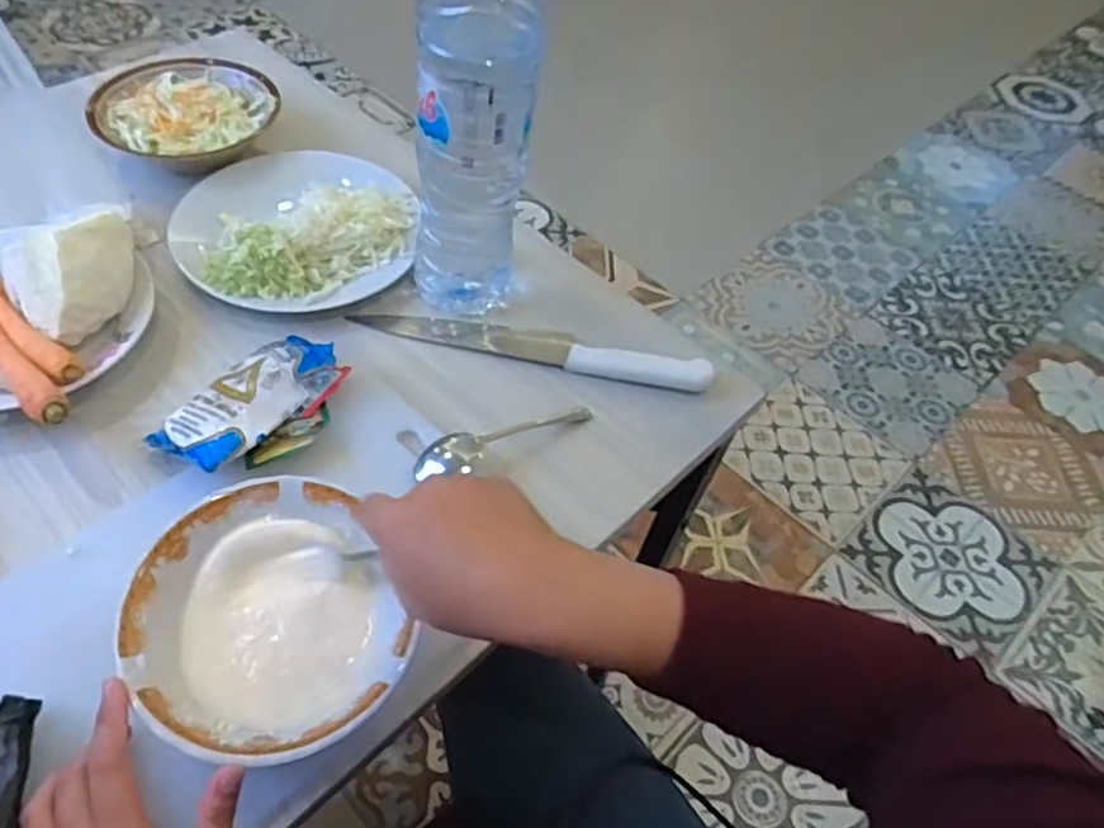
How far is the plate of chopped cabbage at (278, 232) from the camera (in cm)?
69.3
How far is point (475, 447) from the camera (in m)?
0.58
